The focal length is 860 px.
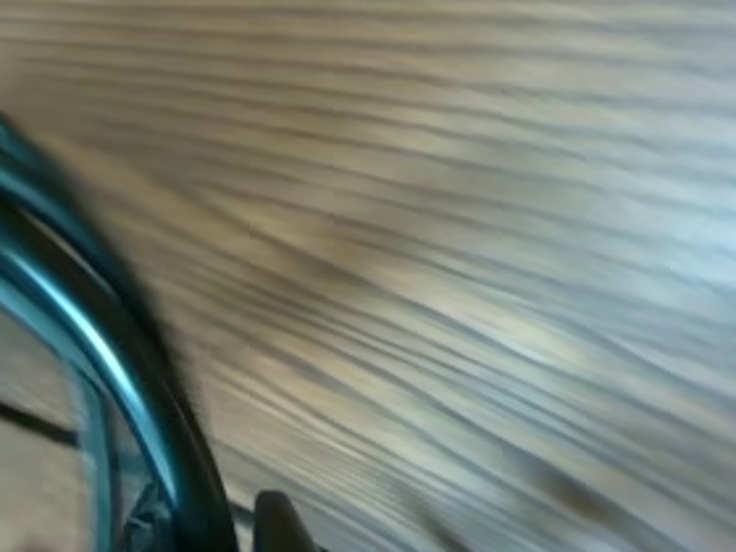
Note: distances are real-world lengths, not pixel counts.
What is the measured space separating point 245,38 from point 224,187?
0.050 metres

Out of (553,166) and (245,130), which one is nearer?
(553,166)

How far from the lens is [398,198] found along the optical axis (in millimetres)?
249

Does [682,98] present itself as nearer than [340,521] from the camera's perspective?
Yes

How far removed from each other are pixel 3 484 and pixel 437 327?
0.182 meters

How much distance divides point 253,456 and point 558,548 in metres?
0.092

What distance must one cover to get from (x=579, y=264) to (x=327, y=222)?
7.4cm

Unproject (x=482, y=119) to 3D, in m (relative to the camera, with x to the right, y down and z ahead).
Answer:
(0.030, -0.043, 0.239)

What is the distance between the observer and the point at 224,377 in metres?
0.271

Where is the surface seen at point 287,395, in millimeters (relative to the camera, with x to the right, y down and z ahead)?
(-25, 36, 261)

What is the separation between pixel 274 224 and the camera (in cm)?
26.6

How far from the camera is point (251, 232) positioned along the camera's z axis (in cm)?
26.9

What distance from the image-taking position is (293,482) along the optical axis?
0.259 metres

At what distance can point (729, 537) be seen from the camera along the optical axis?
21.1cm

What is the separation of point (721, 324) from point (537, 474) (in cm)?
5.8

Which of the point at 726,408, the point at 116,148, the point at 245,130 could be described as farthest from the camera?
the point at 116,148

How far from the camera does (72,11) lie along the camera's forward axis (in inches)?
12.14

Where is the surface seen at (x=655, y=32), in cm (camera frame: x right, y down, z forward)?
(7.1, -6.1, 22.1)

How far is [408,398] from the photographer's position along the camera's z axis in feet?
0.802

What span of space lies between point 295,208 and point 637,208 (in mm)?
97

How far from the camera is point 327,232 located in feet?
0.846

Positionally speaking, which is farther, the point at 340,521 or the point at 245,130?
the point at 245,130

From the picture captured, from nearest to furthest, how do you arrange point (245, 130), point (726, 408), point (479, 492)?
point (726, 408)
point (479, 492)
point (245, 130)
